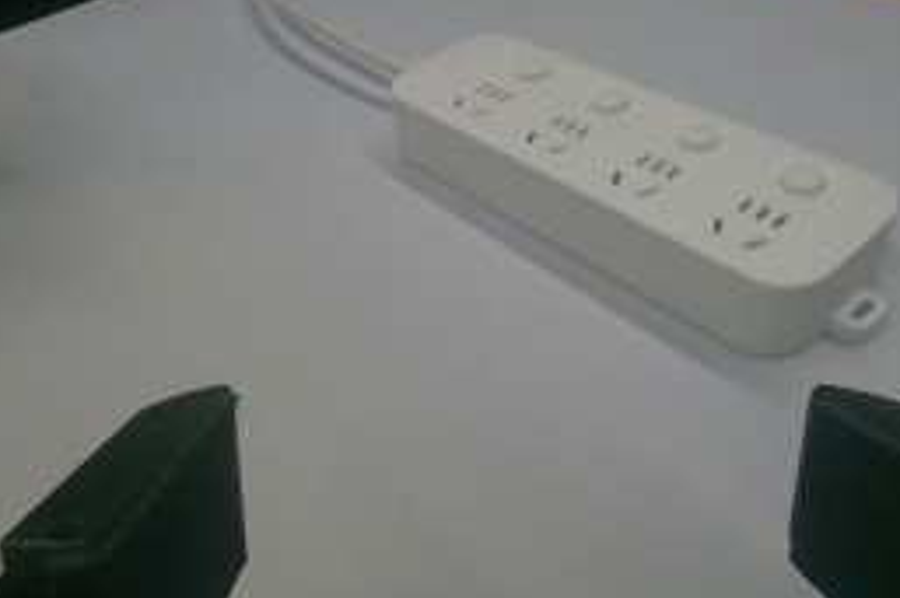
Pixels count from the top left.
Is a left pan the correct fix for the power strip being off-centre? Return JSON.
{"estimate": "no"}
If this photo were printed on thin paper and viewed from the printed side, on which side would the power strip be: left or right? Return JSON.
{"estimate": "right"}
